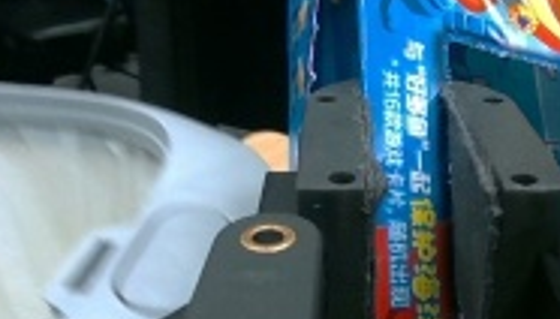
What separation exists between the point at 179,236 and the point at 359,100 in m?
0.070

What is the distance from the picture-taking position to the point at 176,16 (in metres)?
1.640

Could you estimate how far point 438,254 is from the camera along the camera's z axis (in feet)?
0.331

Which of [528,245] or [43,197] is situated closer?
[528,245]

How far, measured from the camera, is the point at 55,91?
25.2 centimetres

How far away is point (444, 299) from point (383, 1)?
0.064 meters

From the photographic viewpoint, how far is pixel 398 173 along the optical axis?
0.354 ft

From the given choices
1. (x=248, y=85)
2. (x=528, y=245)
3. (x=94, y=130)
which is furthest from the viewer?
(x=248, y=85)

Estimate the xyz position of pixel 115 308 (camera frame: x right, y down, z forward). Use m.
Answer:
(-0.033, 0.030, 0.136)

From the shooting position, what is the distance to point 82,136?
249 millimetres

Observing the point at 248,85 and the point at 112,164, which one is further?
the point at 248,85

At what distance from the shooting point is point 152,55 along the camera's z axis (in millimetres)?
1782

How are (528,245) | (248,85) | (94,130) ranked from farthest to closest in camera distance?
(248,85), (94,130), (528,245)

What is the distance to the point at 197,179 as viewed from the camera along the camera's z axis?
0.189 meters

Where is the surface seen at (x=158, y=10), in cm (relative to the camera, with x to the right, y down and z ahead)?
(-30.2, -37.6, 168.8)

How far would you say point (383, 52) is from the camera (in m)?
0.124

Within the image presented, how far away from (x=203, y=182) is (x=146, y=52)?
5.488ft

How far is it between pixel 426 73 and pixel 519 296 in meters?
0.054

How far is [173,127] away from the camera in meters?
0.217

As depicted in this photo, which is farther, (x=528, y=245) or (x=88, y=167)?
(x=88, y=167)

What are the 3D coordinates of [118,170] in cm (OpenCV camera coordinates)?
(-5.8, 0.4, 24.6)

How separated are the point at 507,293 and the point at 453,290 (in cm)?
1.7

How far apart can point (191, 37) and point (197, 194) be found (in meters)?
1.523
